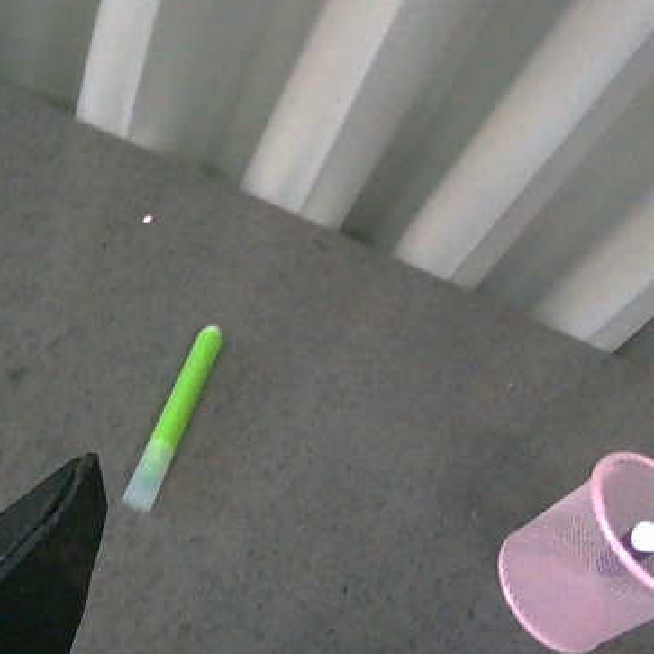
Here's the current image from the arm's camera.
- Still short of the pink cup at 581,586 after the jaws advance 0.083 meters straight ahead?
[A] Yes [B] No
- A
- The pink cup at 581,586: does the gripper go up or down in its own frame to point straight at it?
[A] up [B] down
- B
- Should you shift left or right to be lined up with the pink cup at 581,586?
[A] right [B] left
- A
